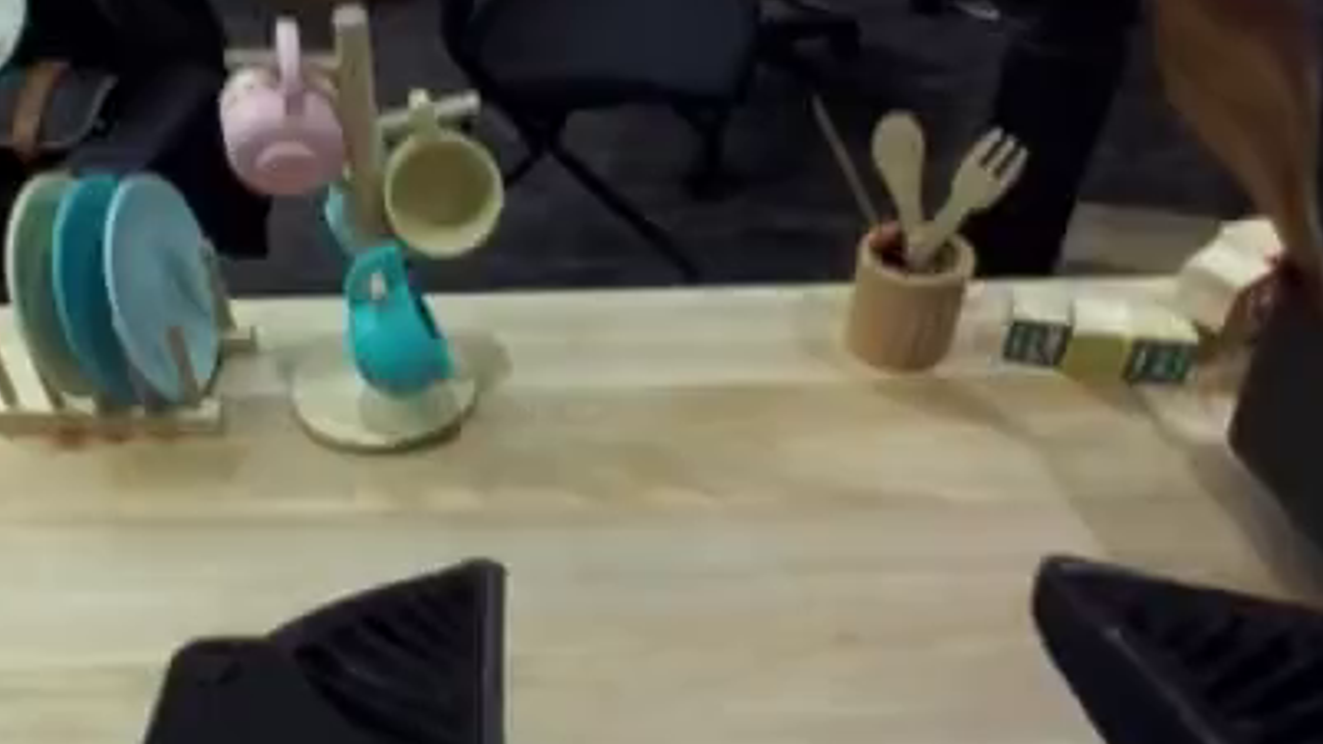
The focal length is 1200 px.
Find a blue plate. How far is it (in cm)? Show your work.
Pixel: (87, 209)
Edges: (80, 180), (100, 400)
Span in the image = √((100 - 80)² + (400 - 180)²) = 221 px
Actual span ≈ 10.9 cm
Depth = focal length × actual span / span in the image = 1200 × 10.9 / 221 = 59.2 cm
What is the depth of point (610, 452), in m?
0.621
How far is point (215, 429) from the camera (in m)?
0.648
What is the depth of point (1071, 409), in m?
0.629
